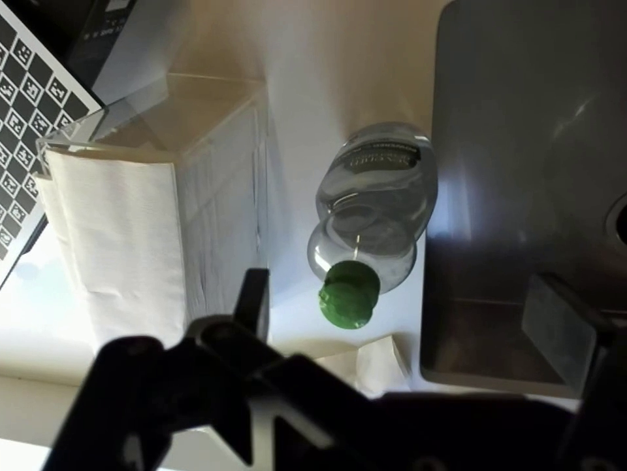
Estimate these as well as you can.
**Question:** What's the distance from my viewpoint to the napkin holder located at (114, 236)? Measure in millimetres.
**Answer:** About 313 millimetres

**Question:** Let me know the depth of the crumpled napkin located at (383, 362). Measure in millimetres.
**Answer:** About 543 millimetres

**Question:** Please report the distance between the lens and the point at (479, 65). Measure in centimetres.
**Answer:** About 51.8 centimetres

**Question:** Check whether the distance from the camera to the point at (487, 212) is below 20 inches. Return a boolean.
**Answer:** False

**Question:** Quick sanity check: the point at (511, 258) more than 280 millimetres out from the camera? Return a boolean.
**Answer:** True

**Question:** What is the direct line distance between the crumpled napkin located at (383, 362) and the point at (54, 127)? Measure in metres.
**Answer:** About 0.402 metres

